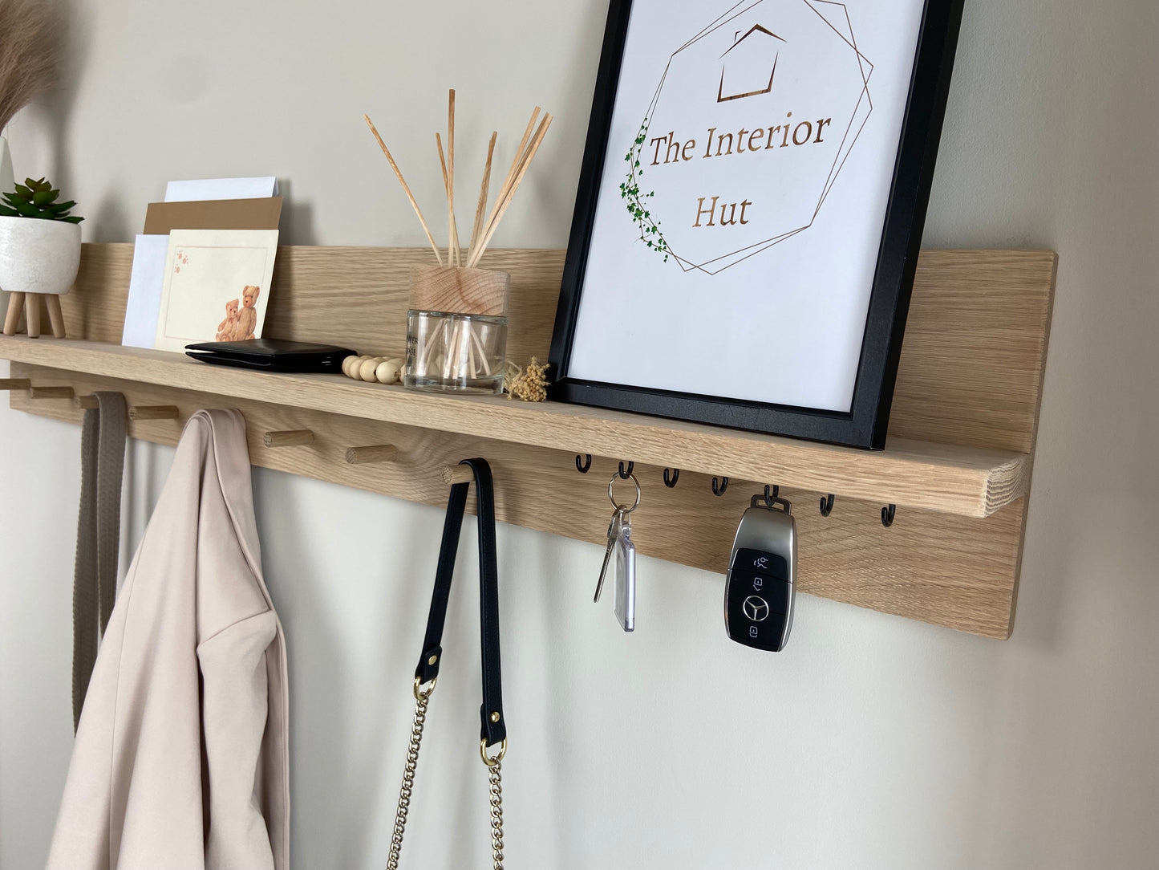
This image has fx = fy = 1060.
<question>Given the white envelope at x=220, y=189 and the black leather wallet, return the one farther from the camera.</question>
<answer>the white envelope</answer>
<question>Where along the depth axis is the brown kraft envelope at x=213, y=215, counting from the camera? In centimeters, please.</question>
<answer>93.3 centimetres</answer>
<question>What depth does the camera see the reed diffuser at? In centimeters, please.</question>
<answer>68.2 centimetres</answer>
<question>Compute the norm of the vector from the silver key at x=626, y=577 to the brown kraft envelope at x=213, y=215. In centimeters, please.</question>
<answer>53.1 centimetres</answer>
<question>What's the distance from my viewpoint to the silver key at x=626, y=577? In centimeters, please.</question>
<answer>65.0 centimetres</answer>
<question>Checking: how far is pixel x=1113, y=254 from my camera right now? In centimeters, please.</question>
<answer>58.8 centimetres</answer>
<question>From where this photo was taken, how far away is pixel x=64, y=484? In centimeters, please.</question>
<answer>114.6 centimetres</answer>
